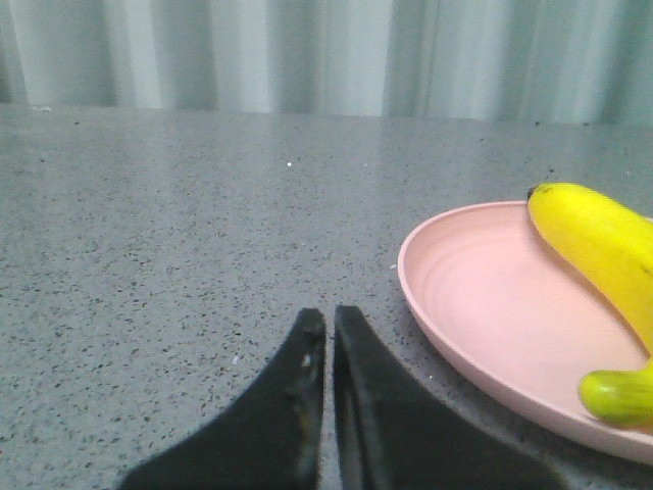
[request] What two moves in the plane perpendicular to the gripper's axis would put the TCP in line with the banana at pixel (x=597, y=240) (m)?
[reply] The gripper should go 0.141 m to the right and 0.027 m down.
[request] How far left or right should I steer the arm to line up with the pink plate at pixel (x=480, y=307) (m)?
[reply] It's 0.083 m to the right.
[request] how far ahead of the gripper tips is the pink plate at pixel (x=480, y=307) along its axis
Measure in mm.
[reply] Around 136 mm to go.
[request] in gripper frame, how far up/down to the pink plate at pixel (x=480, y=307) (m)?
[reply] It's 0.063 m down.
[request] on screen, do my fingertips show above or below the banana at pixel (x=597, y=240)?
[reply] The fingertips appear below the banana at pixel (x=597, y=240) in the picture.
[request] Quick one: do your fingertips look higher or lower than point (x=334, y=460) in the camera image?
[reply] The fingertips are higher in the camera image.
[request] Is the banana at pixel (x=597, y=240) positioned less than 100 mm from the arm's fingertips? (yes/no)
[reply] no
